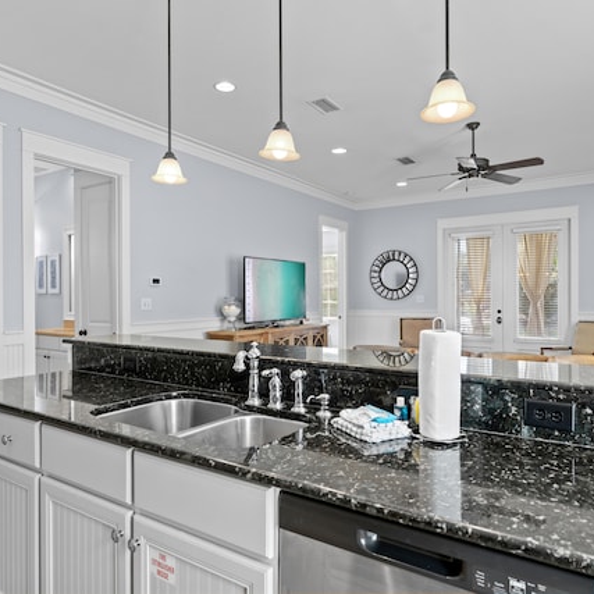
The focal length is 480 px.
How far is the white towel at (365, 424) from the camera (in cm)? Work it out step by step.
Edge pixels: (339, 412), (409, 437)
Real span ≈ 20.6 cm
Span in the image = √((409 - 339)² + (437 - 412)²) = 74 px
Distance = focal length · real span / span in the image = 480 · 20.6 / 74 = 133.6 cm
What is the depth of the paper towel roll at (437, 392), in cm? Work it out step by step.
Edge pixels: (439, 329), (439, 442)
Real span ≈ 30.4 cm
Span in the image = 442 - 329 = 113 px
Distance = focal length · real span / span in the image = 480 · 30.4 / 113 = 129.1 cm
